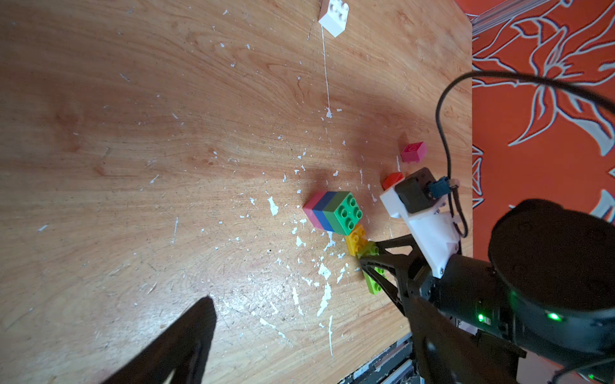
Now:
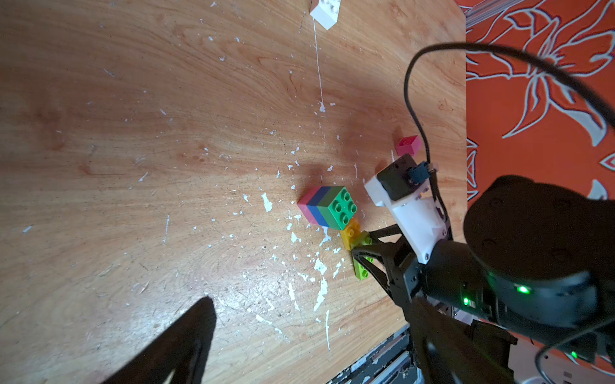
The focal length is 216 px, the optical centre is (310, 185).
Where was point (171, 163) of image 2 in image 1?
[181, 165]
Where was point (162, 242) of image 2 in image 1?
[170, 243]
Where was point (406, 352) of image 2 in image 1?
[409, 361]
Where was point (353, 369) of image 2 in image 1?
[355, 376]
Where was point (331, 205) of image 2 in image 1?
[336, 211]
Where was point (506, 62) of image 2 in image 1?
[513, 70]
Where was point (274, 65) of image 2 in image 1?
[283, 71]
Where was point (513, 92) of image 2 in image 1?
[519, 100]
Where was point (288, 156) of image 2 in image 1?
[295, 161]
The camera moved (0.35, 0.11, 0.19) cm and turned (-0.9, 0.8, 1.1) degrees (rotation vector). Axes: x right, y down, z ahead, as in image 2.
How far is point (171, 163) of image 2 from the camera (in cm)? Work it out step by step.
Same point in image 1: (181, 165)
Lens distortion: small
With the camera's turn undone = (181, 165) rotated by (0.9, -0.8, -1.1) degrees = (176, 164)
Parallax in x = 176 - 171 = 5 px, too small to triangulate
Depth by eye ≈ 18.3 cm
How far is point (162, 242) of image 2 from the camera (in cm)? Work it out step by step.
Same point in image 1: (170, 243)
Lens distortion: small
With the camera's turn undone = (170, 243) rotated by (0.9, -0.8, -1.1) degrees = (167, 243)
Parallax in x = 167 - 162 = 5 px, too small to triangulate
Depth by eye ≈ 17.9 cm
